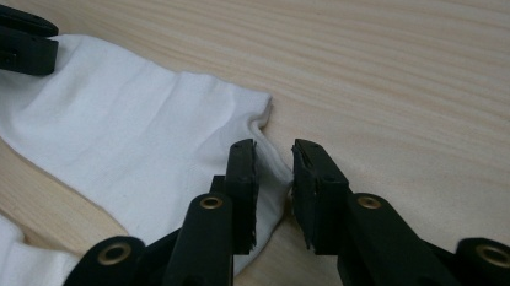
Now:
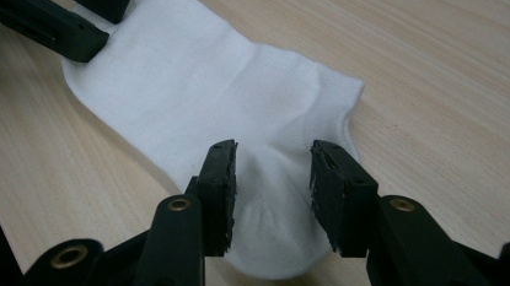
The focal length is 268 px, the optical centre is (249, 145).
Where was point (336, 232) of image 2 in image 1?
on the gripper
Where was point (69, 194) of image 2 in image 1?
out of view
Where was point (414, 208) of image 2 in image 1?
on the gripper
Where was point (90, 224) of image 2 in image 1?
out of view
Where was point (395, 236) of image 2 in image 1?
on the gripper
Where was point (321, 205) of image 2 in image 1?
on the gripper
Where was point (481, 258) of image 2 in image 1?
on the gripper
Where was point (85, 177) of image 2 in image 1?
out of view
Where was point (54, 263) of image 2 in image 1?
on the gripper
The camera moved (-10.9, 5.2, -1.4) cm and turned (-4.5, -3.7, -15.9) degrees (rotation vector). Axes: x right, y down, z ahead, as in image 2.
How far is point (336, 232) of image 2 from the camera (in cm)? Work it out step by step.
Match in image 1: it moves with the camera, so can't triangulate
Depth by eye: about 7.4 cm
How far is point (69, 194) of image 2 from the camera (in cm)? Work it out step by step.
Match in image 1: out of view, so can't triangulate
Depth by eye: about 12.4 cm
